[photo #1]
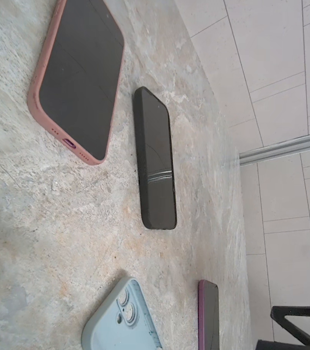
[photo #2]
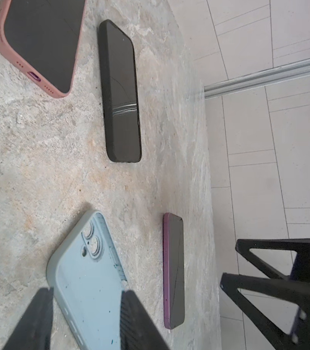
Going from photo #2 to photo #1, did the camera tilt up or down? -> up
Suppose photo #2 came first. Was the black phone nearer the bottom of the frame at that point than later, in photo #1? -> no
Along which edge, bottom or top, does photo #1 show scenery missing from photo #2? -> top
